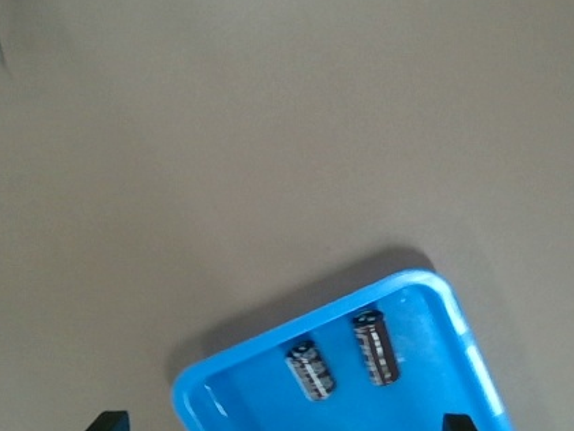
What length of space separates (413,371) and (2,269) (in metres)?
0.381

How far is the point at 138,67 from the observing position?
43.2 cm

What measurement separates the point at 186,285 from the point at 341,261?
5.48 inches

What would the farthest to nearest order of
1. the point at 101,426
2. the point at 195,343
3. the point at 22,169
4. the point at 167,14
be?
1. the point at 195,343
2. the point at 22,169
3. the point at 167,14
4. the point at 101,426

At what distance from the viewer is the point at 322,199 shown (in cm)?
45.1

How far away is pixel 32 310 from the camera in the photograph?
481mm

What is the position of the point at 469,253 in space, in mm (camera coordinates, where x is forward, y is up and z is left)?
(458, -33, -162)

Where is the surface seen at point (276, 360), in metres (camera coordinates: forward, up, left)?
(0.485, -0.135, 0.010)

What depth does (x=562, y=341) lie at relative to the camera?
47.5cm

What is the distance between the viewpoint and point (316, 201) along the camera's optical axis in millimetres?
452

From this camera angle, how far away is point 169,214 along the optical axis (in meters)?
0.458

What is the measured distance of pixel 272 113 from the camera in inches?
17.18

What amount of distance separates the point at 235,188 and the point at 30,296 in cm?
20.8

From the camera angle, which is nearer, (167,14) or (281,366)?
(167,14)

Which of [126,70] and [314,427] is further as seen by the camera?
[314,427]

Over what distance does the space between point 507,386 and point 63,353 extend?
0.418 meters

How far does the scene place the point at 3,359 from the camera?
1.615ft

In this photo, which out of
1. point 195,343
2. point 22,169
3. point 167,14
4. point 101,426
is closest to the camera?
point 101,426

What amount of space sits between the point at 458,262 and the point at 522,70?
0.169 meters

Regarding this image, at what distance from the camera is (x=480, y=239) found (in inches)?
17.90

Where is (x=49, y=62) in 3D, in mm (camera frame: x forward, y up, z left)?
(433, 121, 186)

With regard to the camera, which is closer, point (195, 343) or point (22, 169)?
point (22, 169)

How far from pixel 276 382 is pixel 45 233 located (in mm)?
243
